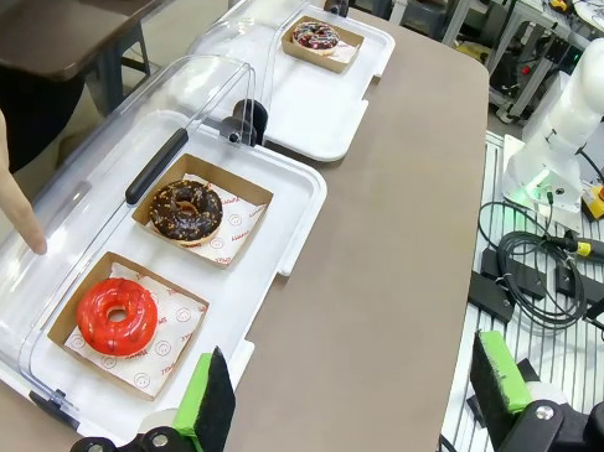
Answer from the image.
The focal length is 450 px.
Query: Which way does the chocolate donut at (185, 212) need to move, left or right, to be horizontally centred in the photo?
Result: right
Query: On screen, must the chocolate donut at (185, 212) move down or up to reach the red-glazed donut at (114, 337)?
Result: down
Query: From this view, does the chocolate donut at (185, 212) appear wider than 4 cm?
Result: yep
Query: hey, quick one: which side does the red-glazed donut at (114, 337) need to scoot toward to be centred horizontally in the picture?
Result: right
